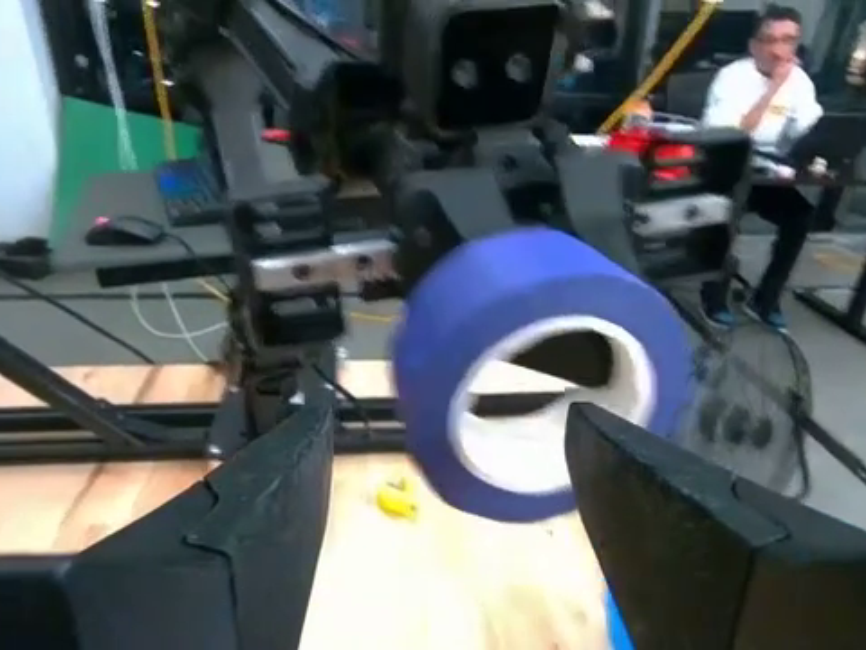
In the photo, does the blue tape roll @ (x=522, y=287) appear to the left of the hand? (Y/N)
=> N
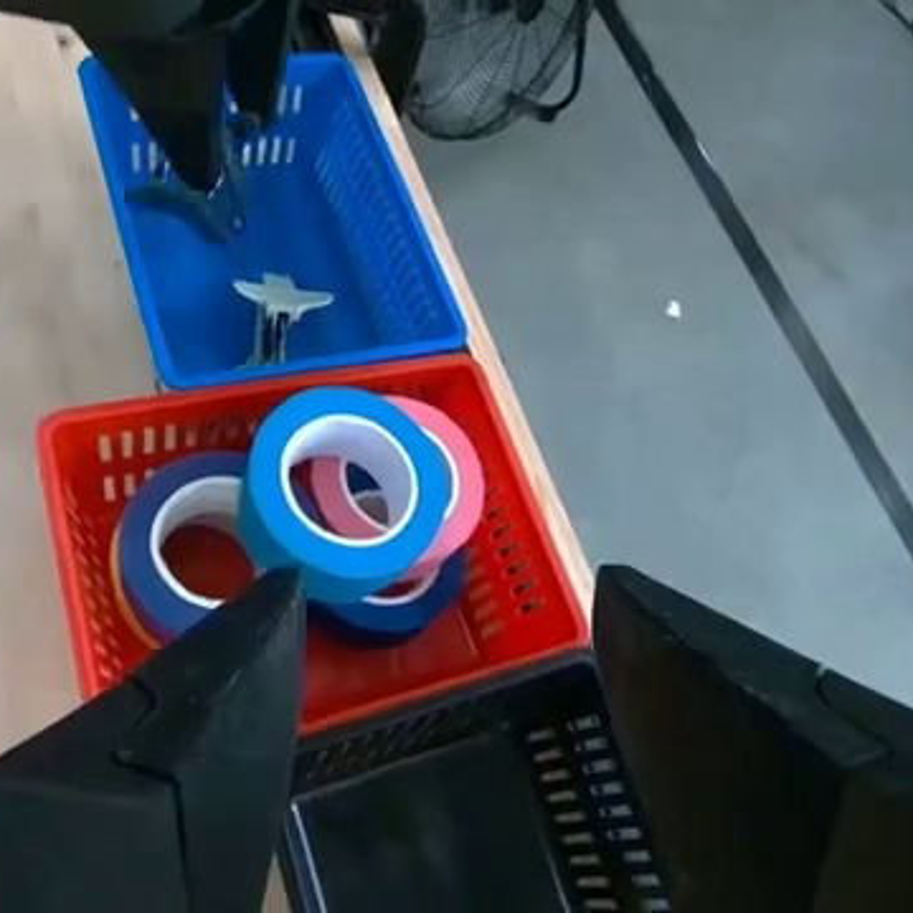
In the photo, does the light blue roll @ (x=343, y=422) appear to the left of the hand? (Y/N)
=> Y
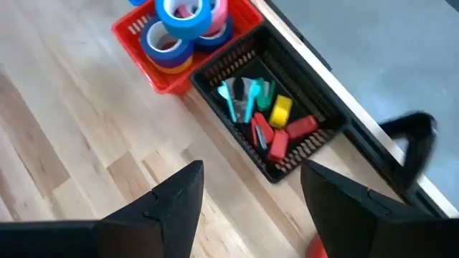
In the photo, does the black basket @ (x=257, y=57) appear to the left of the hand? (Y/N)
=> N
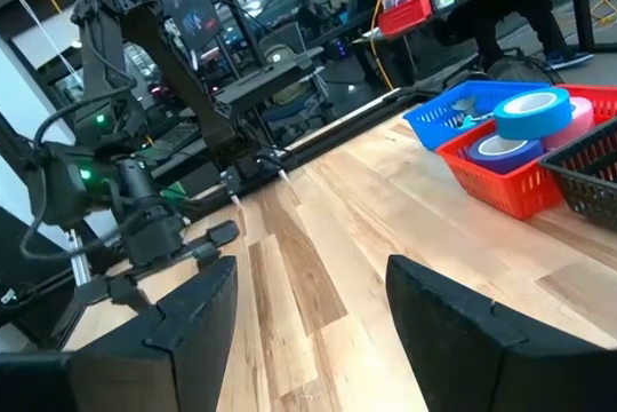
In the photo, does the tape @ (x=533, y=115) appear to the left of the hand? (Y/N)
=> N
